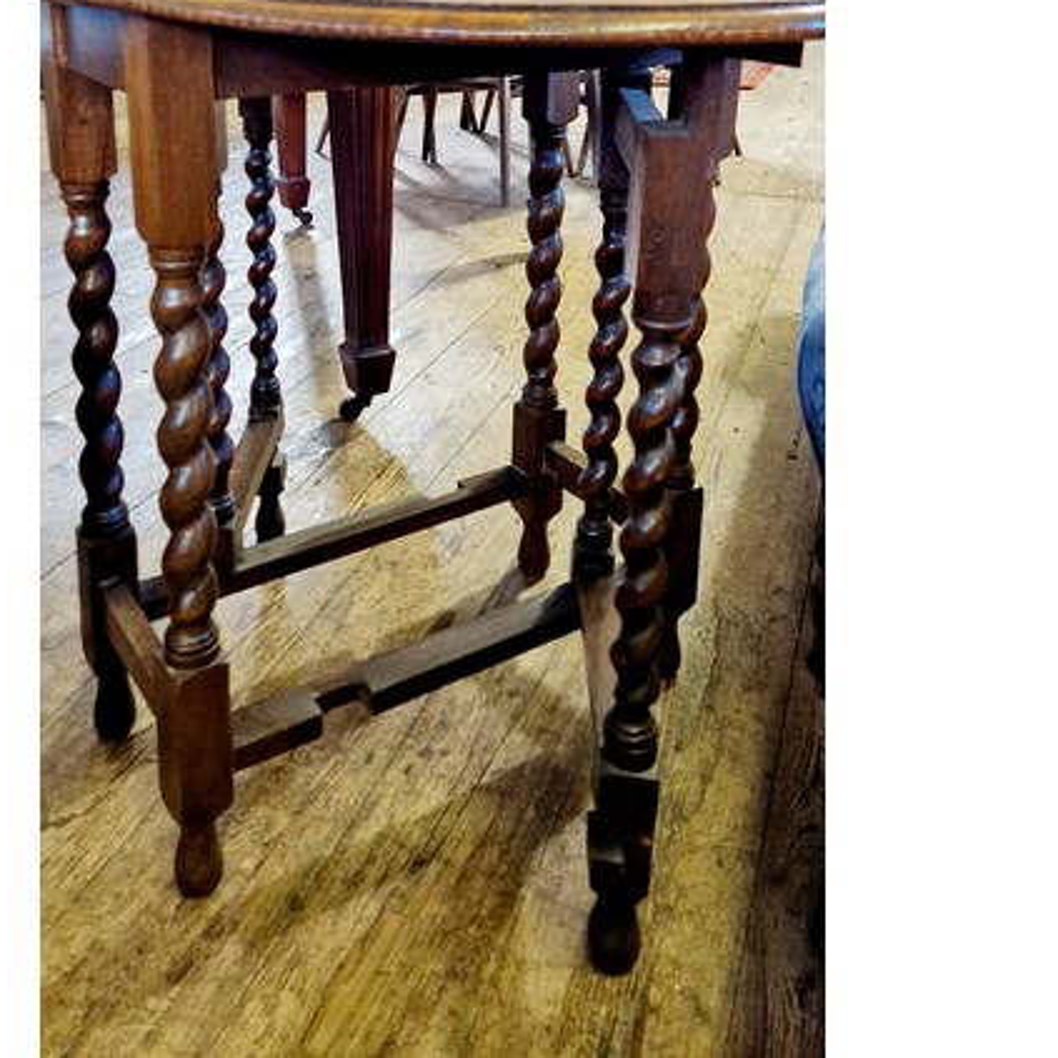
Is the brown table leg seen at 656,461 small enough across to fit a 0.02 m opening? no
Tell me the distance from the viewpoint to the brown table leg seen at 656,461. 1.49 m
Whats the length of the brown table leg seen at 656,461 0.73 m
